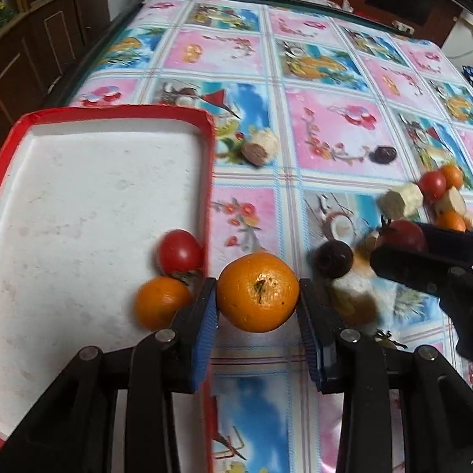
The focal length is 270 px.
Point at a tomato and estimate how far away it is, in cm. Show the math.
Position in the image: (180, 251)
Edges: (174, 229), (183, 274)
Size in the image = √((183 − 174)² + (274 − 229)²) = 46 px
Physical size ≈ 2.8 cm
Depth = focal length × physical size ÷ size in the image = 270 × 2.8 ÷ 46 = 16.4 cm
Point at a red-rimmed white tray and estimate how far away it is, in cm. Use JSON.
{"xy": [89, 201], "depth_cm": 17.6}
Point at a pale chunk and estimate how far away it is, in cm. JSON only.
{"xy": [260, 146], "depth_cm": 20.6}
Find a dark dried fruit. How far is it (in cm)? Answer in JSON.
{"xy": [383, 155], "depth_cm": 23.8}
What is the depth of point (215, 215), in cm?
19.7
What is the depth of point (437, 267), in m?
0.100
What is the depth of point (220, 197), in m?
0.205
